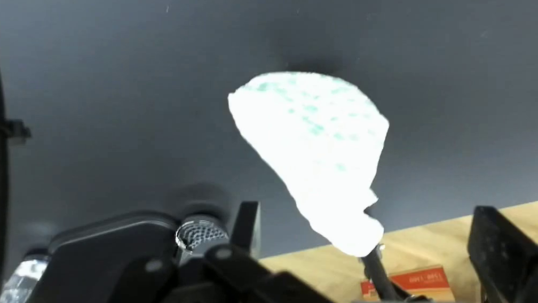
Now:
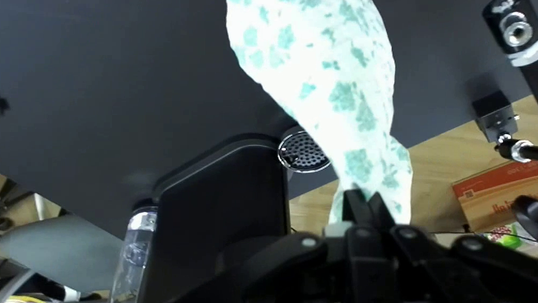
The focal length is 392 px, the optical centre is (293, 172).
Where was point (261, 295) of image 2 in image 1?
on the gripper
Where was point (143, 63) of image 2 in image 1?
[70, 135]
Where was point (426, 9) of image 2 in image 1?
hidden
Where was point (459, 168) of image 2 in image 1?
hidden
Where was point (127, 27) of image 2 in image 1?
[63, 105]
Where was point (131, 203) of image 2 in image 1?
[25, 249]
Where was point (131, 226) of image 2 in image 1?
[18, 272]
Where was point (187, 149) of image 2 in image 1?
[94, 212]
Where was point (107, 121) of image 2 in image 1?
[22, 173]
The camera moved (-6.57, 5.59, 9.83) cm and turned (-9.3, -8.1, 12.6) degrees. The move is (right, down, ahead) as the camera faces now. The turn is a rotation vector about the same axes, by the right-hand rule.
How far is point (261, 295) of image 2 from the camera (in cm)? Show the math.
Match in image 1: it moves with the camera, so can't triangulate
Depth ≈ 9.8 cm
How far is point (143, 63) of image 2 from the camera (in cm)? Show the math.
Match in image 1: (70, 135)
Lens distortion: small
Corrected for the turn = (70, 135) rotated by (9.3, 8.1, -12.6) degrees = (126, 116)
Shift in y = 116 − 63 = 53 px
Pixels from centre = 116 − 172 = -56 px
Depth = (focal length × move down − pixels from centre × move ahead) / shift = (392 × 5.59 − (-56) × 9.83) / 53 = (2191.28 − (-550.48)) / 53 = 2741.76 / 53 = 51.7 cm
